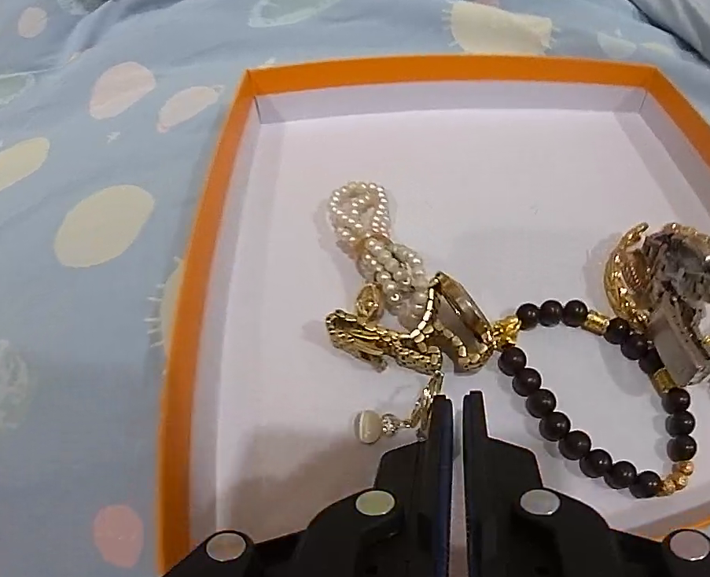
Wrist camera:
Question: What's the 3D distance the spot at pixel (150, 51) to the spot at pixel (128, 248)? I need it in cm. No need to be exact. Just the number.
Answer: 17

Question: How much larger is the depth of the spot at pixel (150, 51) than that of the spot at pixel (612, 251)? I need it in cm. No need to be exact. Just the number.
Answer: 11

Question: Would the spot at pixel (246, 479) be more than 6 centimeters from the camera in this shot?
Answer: Yes.

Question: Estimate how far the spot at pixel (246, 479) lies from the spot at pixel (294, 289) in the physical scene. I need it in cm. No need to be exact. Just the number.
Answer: 6

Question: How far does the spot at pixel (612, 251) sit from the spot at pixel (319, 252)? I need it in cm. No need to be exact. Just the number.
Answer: 11

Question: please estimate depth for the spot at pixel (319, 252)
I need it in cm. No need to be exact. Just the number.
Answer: 17

